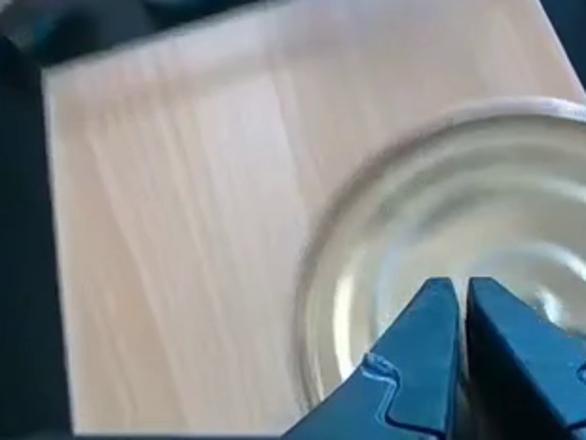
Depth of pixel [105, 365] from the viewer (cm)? About 22 cm.
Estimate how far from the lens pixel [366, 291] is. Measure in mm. Pixel [366, 291] sits about 121 mm away.
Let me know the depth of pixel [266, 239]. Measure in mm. Pixel [266, 239] sits about 225 mm away.
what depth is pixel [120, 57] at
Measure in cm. Its depth is about 26 cm.
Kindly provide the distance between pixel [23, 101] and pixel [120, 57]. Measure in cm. I'd say 24 cm.
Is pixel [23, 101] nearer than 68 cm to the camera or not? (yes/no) Yes
